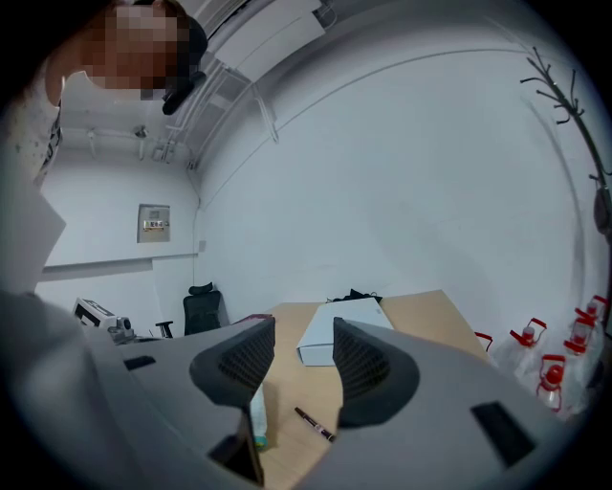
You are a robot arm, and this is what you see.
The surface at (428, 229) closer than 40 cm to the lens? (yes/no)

no

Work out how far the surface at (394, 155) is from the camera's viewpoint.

58.4 cm, roughly.

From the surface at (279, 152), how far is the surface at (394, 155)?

Best guess: 81.1 cm.

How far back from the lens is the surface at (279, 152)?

Estimated at 99.4 cm.

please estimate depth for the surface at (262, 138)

Around 109.2 cm.

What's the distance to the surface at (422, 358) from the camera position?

Estimated at 4.5 cm.

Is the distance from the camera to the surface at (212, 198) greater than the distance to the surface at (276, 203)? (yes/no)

yes

